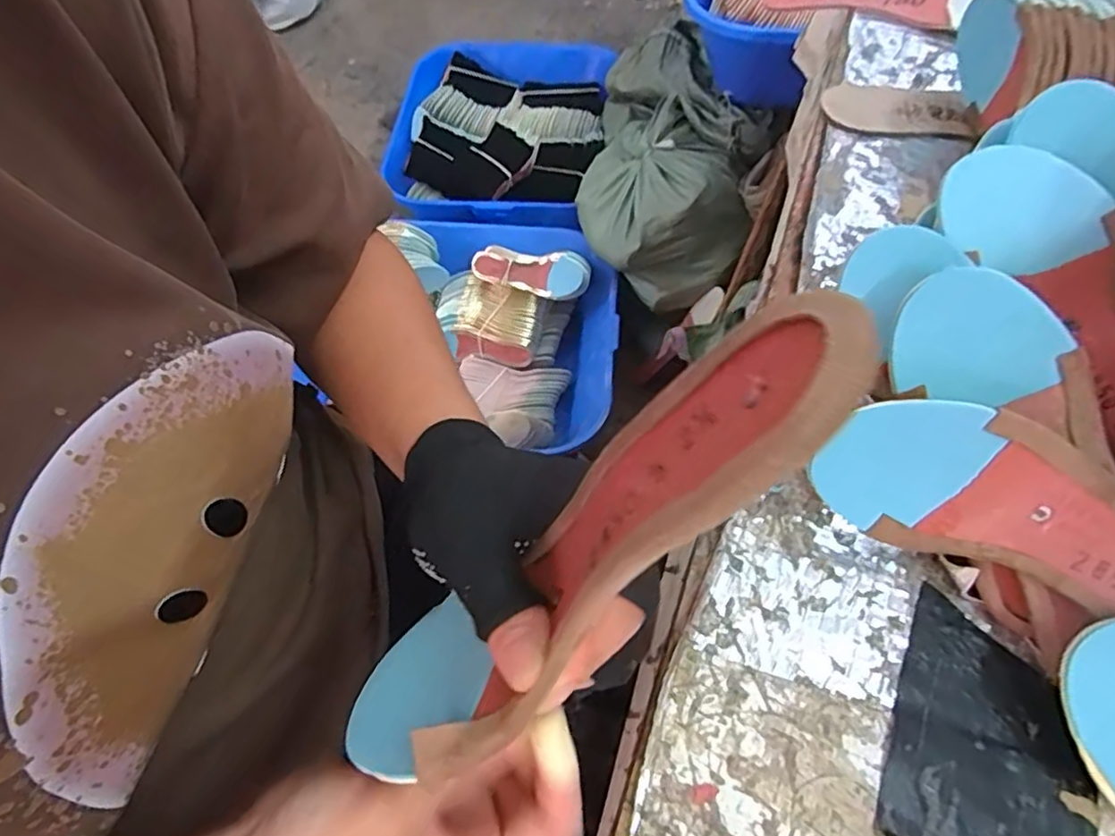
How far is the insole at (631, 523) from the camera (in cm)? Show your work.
Opposite edges: (367, 774), (862, 304)
Actual size ≈ 19.2 cm
Size in the image = √((862 - 367)² + (774 - 304)²) = 683 px
Focal length ≈ 620 px
Distance from the camera = focal length · actual size / size in the image = 620 · 19.2 / 683 = 17.4 cm
